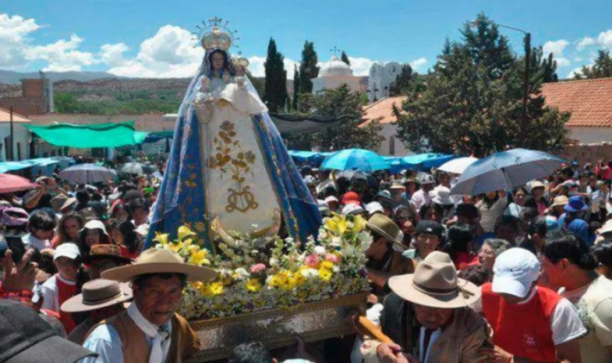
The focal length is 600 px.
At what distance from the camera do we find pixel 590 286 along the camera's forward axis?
3490 millimetres

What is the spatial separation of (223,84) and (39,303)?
2.75 meters

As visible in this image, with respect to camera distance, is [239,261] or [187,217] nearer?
[239,261]

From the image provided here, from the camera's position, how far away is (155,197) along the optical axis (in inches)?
387

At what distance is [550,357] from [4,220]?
5810 mm

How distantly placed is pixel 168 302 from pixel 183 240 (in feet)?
7.16

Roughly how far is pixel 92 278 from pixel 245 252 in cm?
114

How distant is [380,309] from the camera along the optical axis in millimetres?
4242

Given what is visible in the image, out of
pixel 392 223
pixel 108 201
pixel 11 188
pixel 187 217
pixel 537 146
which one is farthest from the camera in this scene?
pixel 537 146

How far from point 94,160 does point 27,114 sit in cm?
1885

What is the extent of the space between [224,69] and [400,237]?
8.28ft

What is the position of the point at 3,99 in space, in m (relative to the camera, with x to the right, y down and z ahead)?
(-24.41, -6.61, 48.66)

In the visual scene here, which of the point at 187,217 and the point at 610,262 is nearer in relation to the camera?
the point at 610,262

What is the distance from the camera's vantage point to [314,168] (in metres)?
19.1

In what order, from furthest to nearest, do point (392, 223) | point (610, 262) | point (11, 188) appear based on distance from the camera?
point (11, 188)
point (392, 223)
point (610, 262)

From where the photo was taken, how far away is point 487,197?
324 inches

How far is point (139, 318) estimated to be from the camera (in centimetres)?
293

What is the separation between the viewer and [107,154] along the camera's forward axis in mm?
40688

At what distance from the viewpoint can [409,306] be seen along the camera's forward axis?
11.1 ft

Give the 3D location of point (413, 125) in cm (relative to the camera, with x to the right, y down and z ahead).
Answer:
(444, -229, 2489)

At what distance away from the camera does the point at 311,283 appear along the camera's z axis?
4059 millimetres

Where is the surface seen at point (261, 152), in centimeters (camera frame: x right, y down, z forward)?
(-45, -29, 605)
